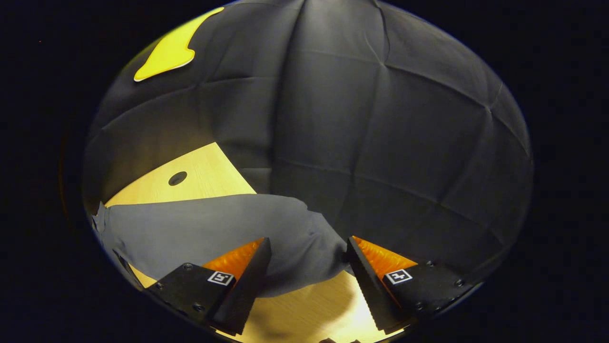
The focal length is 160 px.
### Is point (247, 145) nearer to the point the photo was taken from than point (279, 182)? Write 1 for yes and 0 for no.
1

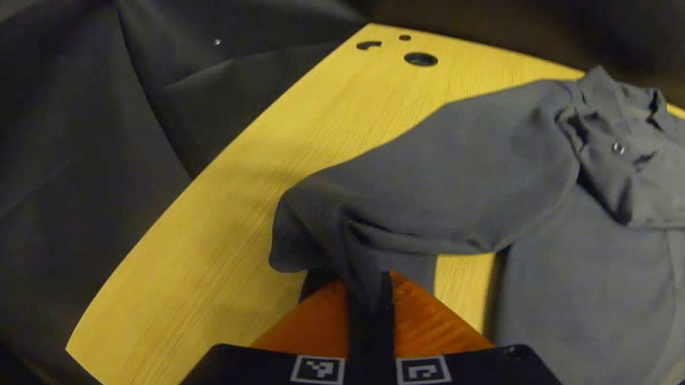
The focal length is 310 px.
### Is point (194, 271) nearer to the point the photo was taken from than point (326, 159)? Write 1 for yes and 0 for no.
1

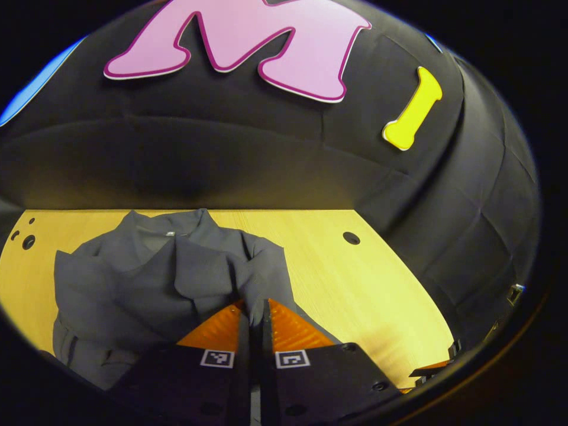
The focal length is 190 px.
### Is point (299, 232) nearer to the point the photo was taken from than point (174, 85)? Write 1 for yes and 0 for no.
0

